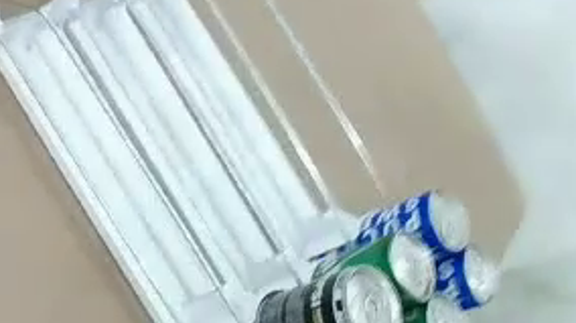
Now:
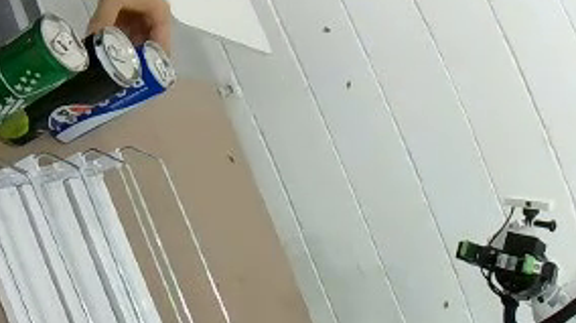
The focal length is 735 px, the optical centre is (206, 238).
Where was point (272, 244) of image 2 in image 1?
[420, 33]
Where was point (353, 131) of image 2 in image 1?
out of view
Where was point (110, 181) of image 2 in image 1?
out of view
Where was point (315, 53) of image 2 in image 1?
out of view
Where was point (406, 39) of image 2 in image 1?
out of view
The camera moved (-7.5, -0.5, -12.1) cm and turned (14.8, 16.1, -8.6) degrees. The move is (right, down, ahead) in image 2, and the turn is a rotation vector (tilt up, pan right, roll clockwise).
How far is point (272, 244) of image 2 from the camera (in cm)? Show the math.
Match in image 1: (420, 33)
Lens distortion: too large to triangulate
Depth by eye: about 116.8 cm
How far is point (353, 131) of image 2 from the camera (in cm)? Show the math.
Match in image 1: out of view, so can't triangulate
Depth by eye: about 207.7 cm
